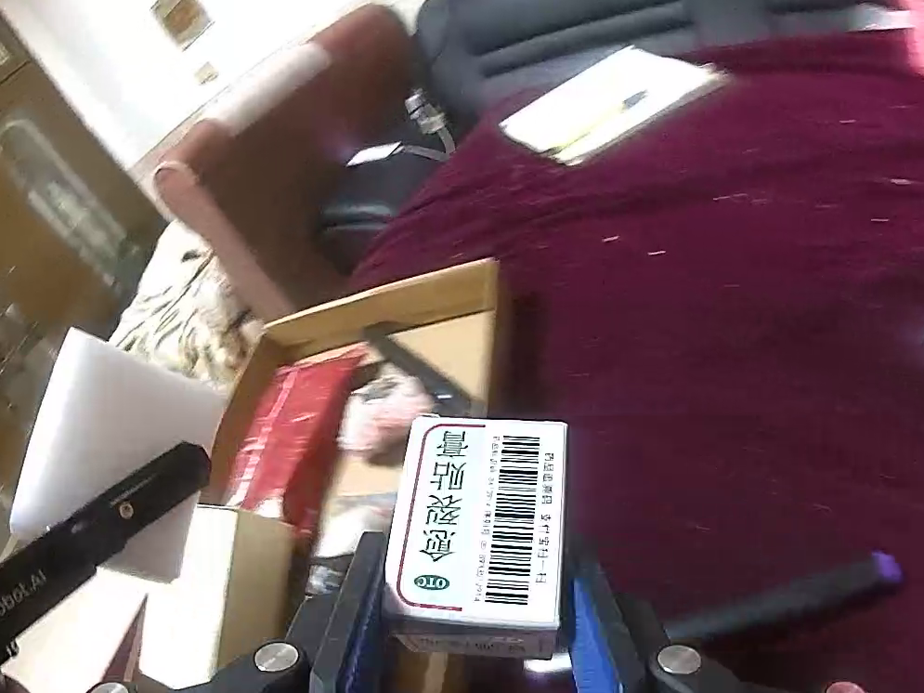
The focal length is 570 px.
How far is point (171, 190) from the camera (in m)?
1.193
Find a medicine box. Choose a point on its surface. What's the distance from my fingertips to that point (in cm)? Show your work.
Where the fingertips would meet: pixel (473, 555), depth ≈ 12.9 cm
Medicine box: pixel (479, 523), depth ≈ 10.8 cm
Ahead = object depth - fingertip depth = 10.8 - 12.9 = -2.1 cm
Right of the fingertips ≈ 0.1 cm
Down from the fingertips ≈ -1.2 cm
Straight-line distance = √(ahead² + right² + down²) = √((-2.1)² + 0.1² + (-1.2)²) = 2.4 cm
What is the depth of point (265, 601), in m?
0.276
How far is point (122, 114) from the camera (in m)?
2.447
